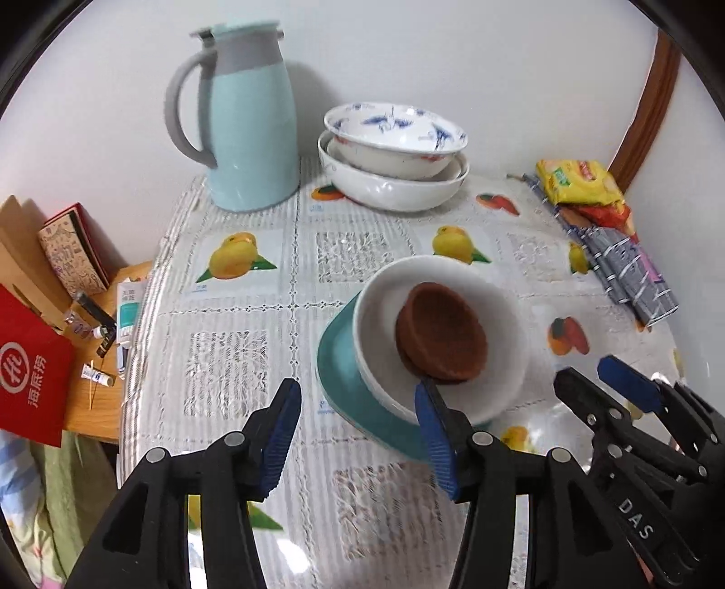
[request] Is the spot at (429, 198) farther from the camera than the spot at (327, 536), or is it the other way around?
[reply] spot at (429, 198)
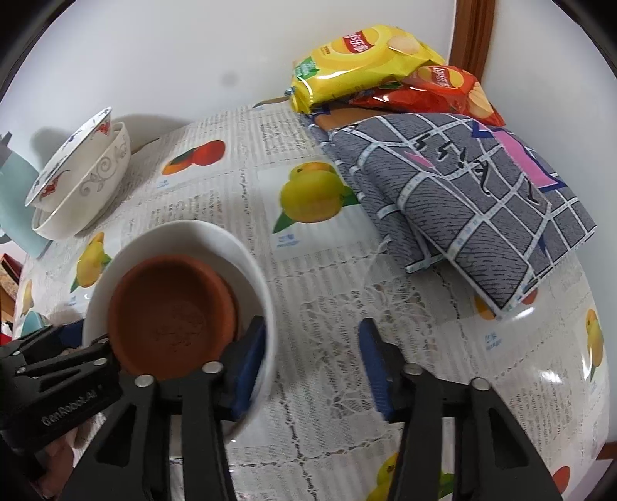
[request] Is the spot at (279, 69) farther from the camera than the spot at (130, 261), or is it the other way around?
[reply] spot at (279, 69)
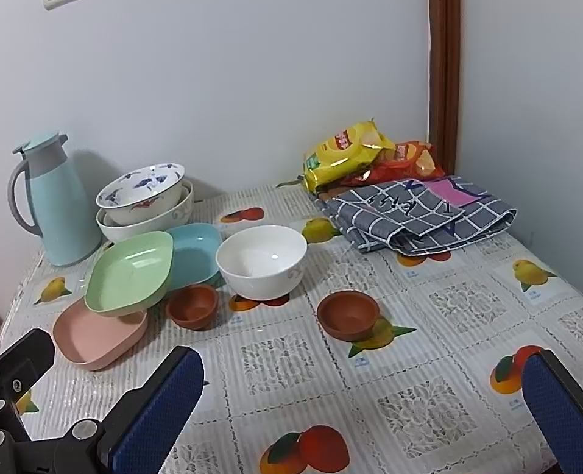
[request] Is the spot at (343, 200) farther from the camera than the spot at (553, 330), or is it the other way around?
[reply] spot at (343, 200)
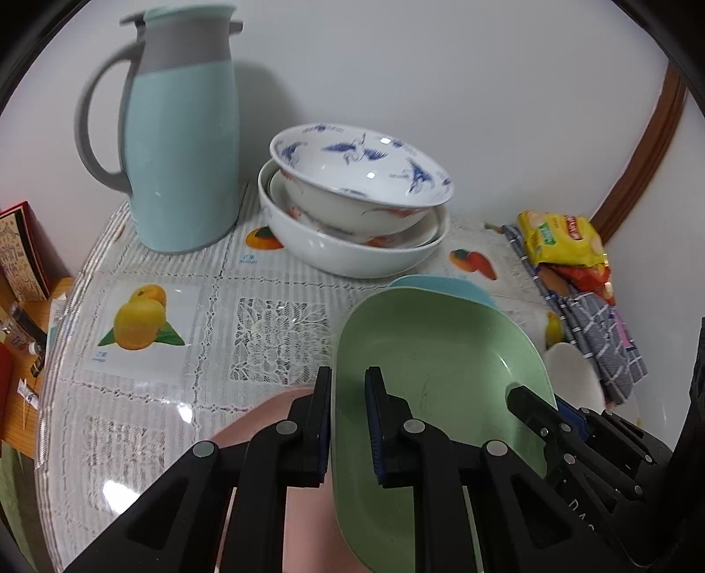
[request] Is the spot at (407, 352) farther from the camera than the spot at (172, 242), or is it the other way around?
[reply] spot at (172, 242)
